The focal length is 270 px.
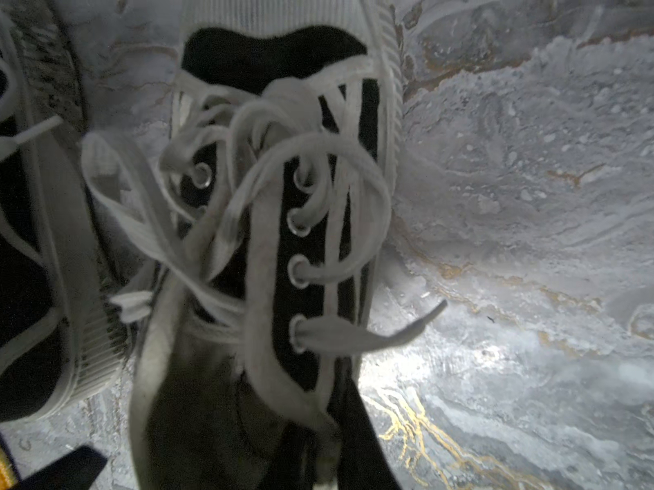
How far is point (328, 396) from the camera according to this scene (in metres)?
0.083

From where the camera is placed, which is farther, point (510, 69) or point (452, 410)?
point (452, 410)

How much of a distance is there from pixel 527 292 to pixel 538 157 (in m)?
0.057

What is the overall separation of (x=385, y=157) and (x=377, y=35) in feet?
0.161

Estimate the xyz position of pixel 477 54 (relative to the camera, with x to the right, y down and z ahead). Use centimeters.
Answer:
(6.6, -7.8, 11.8)

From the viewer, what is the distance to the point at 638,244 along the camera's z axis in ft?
0.377

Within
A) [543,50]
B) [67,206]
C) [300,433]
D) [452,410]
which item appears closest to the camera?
[300,433]

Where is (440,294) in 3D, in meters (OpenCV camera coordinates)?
(0.057, 0.023, 0.137)

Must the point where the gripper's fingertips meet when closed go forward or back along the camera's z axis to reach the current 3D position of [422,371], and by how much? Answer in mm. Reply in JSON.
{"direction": "forward", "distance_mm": 48}

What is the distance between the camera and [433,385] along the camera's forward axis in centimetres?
14.4

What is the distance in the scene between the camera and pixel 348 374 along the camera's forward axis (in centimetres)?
9.0

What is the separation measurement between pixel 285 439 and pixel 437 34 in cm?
15.4

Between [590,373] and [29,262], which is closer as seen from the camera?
[590,373]

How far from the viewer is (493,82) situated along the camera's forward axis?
0.118m

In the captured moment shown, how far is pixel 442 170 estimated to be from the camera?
12.8cm

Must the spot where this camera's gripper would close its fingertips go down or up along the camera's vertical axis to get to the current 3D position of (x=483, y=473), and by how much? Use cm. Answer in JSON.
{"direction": "down", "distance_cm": 6.3}

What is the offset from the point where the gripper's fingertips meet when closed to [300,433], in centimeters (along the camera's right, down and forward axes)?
(-0.9, -0.4, -2.6)

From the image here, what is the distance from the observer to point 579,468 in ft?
0.438

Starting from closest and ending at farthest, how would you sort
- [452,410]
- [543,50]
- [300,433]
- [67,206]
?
[300,433]
[543,50]
[452,410]
[67,206]

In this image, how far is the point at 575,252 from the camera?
121mm

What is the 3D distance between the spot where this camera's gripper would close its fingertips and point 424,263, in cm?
7.4

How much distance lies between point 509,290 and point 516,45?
0.331 feet

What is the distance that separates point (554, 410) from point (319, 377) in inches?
5.02

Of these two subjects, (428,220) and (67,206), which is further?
(67,206)

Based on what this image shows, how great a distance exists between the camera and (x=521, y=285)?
12.8 centimetres

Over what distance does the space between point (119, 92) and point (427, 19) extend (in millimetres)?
172

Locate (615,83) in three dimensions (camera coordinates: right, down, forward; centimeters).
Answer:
(11.7, -6.1, 10.9)
